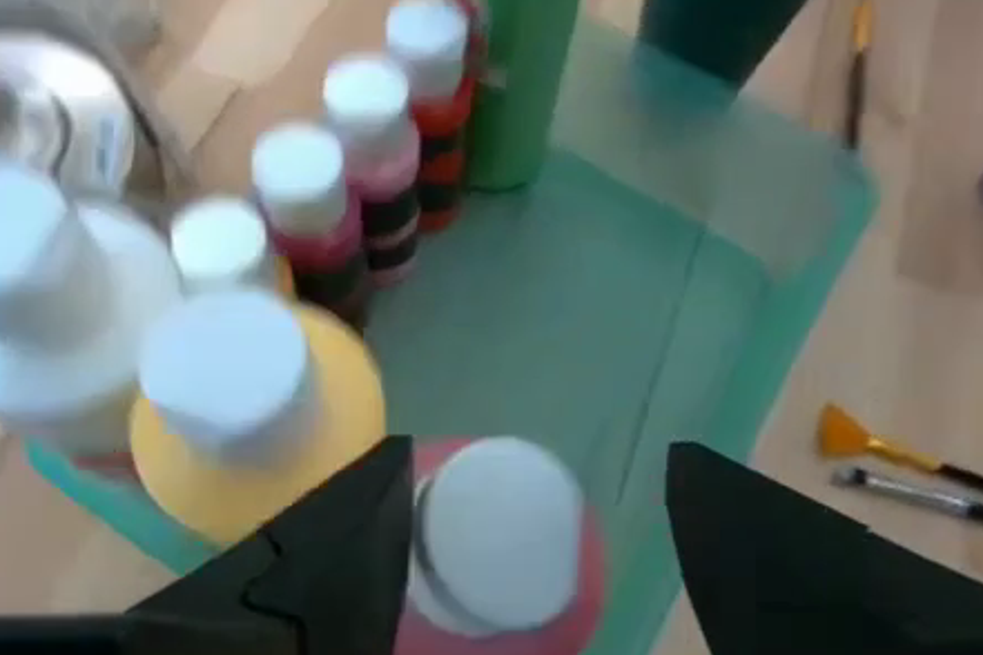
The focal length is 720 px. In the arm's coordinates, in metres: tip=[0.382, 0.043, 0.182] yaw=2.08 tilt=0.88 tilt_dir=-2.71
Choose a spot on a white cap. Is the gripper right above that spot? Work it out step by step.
White cap: pixel (504, 524)
Where the gripper would land: (543, 468)
Gap right in the image ≈ -0.006 m
Gap up in the image ≈ -0.009 m
Image right, in the arm's axes = (cos(yaw), sin(yaw)) = (cos(2.08), sin(2.08)) = (-0.487, 0.873)
Image up, in the arm's axes = (-sin(yaw), cos(yaw)) = (-0.873, -0.487)
Move = gap right × image right + gap up × image up = -0.006 × (-0.487, 0.873) + (-0.009) × (-0.873, -0.487) = (0.011, -0.001) m
Target = tip + move = (0.382, 0.043) + (0.011, -0.001) = (0.393, 0.042) m
Length of the move = √(0.011² + (-0.001)²) = 0.011 m
Lined up (within 0.02 m)? 0.011 < 0.02, so yes
